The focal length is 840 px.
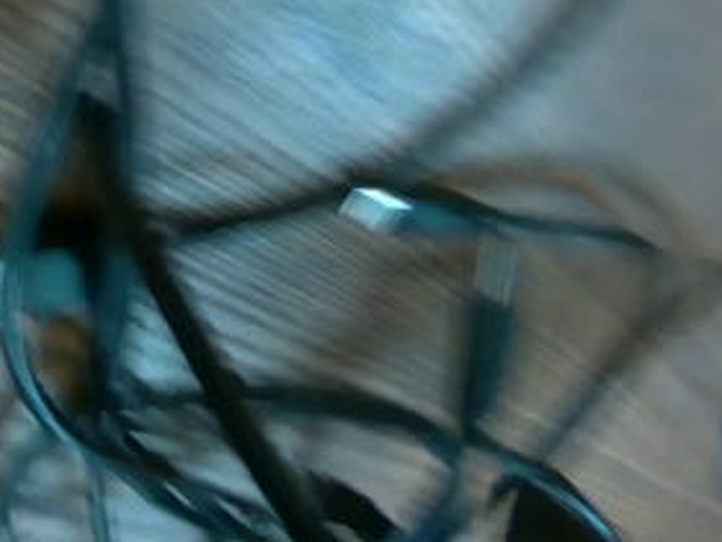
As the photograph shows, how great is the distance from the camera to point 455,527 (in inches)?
11.15

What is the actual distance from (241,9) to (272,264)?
0.05 meters

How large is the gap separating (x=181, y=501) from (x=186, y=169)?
0.319ft

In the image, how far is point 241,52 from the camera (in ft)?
0.39

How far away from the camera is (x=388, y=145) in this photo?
145 millimetres

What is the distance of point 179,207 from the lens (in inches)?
5.21

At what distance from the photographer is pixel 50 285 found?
130mm

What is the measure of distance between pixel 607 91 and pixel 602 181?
25 mm

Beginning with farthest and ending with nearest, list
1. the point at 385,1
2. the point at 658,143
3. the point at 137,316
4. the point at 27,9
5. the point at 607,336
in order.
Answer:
the point at 607,336 > the point at 658,143 > the point at 137,316 > the point at 385,1 > the point at 27,9

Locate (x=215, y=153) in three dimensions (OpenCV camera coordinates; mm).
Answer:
(-23, -18, 128)

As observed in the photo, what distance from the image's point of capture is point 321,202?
147mm

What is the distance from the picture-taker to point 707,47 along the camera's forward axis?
6.61 inches

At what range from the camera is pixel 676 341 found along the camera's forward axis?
0.26 meters

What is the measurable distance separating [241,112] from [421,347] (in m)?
0.09

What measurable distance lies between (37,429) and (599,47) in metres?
0.12

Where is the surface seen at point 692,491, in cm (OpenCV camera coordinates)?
(13.5, 9.1, 37.3)

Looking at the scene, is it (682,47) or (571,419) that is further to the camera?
(571,419)

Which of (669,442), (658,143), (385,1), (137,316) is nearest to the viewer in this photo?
(385,1)

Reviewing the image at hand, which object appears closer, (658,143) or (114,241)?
(114,241)

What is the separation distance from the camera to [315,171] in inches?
5.57

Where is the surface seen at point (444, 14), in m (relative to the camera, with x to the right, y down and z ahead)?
(0.013, -0.040, 0.131)

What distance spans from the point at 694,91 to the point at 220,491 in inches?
5.33

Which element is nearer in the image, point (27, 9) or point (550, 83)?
point (27, 9)
